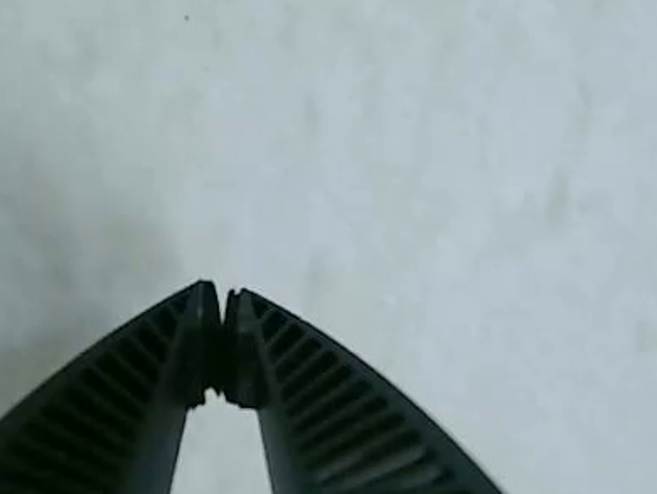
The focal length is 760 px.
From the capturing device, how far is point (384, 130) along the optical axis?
177 millimetres

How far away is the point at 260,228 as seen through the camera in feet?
0.54

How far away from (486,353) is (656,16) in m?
0.10

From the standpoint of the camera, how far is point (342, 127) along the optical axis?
173 millimetres

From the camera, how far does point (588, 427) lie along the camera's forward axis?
0.21 meters

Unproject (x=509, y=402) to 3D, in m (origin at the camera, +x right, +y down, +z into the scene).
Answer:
(0.047, 0.040, 0.202)

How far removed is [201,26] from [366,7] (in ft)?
0.13

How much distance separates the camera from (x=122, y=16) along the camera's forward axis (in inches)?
5.86

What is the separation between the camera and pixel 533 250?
0.658 ft

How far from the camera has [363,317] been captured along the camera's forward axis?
0.588ft

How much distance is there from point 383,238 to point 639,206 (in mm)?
82

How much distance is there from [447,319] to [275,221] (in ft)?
0.17

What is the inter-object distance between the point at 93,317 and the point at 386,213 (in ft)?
0.23

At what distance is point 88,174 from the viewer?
0.15m

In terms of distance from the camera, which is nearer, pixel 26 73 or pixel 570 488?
pixel 26 73

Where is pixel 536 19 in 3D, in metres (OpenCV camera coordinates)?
(0.053, -0.058, 0.195)

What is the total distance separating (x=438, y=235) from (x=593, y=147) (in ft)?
0.17

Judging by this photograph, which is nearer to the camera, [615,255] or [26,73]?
[26,73]

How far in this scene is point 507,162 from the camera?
0.19m

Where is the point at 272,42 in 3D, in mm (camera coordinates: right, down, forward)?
(-12, -45, 164)
